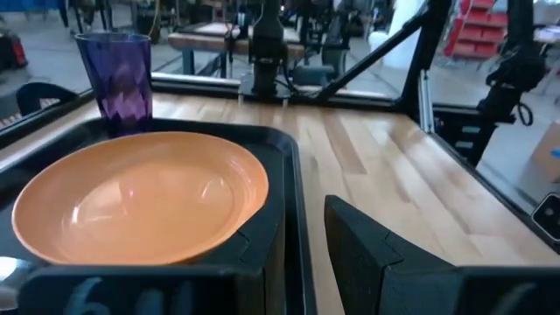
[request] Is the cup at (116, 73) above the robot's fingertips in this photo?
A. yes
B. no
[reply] A.
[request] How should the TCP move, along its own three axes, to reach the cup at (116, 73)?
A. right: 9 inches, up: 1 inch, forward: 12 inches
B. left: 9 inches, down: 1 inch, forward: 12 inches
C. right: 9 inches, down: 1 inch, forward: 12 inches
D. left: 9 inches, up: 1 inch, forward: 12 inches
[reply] D.
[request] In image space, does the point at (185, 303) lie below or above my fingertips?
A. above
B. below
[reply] B.
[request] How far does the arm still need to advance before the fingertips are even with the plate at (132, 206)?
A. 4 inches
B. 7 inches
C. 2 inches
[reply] B.
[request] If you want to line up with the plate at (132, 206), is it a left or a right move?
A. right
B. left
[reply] B.
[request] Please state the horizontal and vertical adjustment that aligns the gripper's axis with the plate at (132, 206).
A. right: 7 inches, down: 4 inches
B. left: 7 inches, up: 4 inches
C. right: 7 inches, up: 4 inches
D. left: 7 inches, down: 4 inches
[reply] D.
